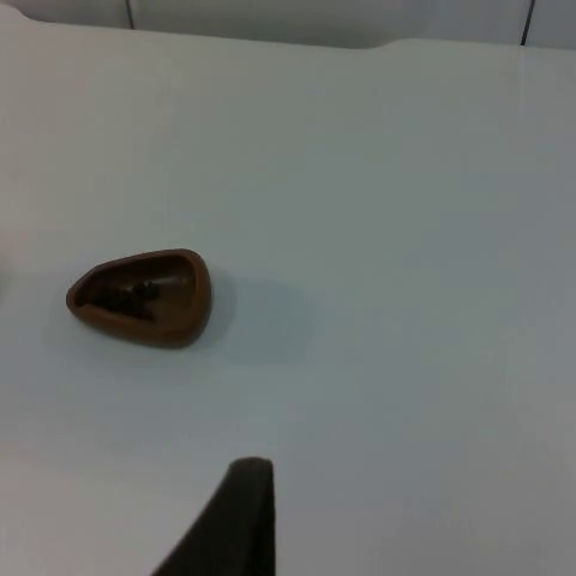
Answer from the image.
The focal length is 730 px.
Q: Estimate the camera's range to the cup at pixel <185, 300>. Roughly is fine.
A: Approximately 20 inches.
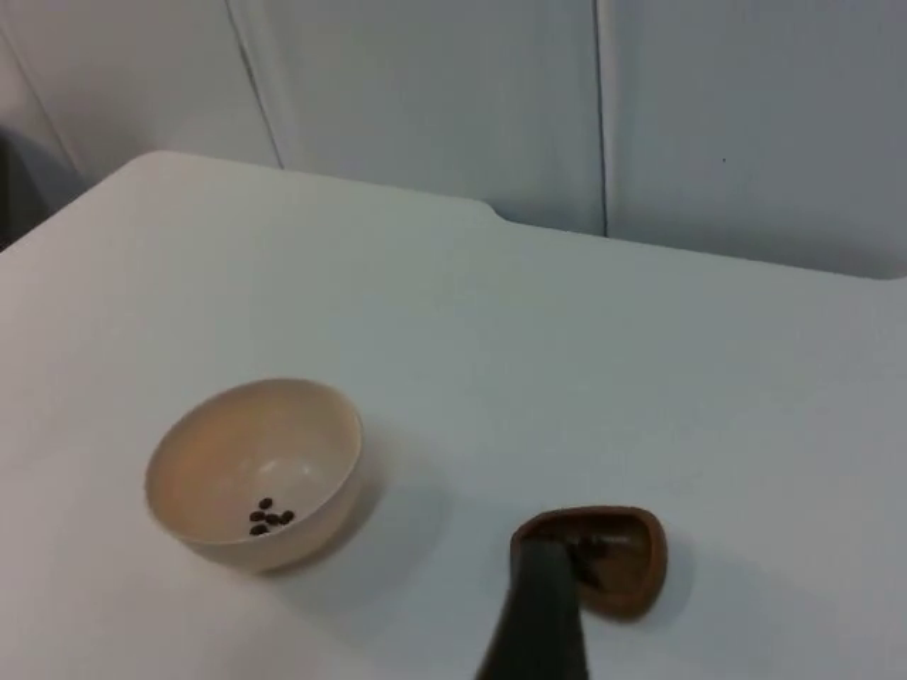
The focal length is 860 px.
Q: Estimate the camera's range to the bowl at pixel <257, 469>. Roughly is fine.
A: Approximately 25 inches.
